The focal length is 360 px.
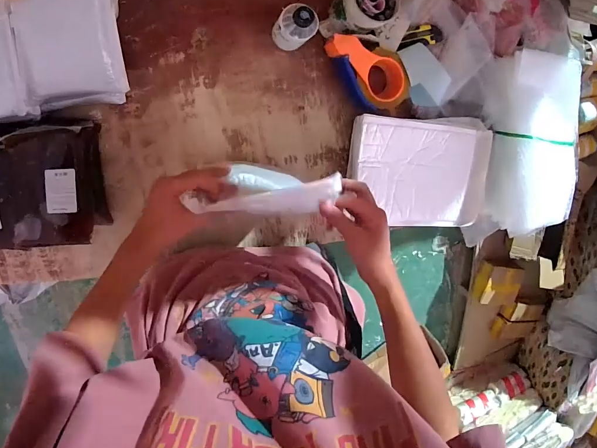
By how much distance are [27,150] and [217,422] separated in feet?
1.53

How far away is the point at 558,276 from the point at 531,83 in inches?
47.14

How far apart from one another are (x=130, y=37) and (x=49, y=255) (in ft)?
1.48

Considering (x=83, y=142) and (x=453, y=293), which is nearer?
(x=83, y=142)

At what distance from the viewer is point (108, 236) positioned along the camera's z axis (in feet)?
2.02

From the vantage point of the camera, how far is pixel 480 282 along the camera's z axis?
1.60m

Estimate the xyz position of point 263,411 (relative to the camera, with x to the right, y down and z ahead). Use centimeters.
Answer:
(-2.3, 15.8, 27.4)

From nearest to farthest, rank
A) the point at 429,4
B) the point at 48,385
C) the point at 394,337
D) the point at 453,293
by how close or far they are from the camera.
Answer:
1. the point at 48,385
2. the point at 394,337
3. the point at 429,4
4. the point at 453,293

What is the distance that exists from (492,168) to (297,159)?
0.40 meters

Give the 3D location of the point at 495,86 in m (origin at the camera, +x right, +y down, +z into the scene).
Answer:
(0.400, -0.251, 0.601)

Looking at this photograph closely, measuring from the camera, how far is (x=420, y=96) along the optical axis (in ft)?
2.04

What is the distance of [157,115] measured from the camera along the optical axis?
22.50 inches

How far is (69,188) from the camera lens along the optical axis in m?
0.46

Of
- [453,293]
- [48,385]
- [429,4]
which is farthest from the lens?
[453,293]

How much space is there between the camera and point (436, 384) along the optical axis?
0.40m

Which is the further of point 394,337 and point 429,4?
point 429,4

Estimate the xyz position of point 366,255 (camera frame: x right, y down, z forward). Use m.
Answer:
(0.086, 0.040, 0.451)

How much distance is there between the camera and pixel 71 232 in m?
0.49

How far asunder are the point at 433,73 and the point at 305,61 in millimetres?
240

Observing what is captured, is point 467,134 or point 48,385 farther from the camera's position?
point 467,134

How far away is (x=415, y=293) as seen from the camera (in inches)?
67.27

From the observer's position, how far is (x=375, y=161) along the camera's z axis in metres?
0.62

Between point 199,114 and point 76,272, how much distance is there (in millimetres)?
400
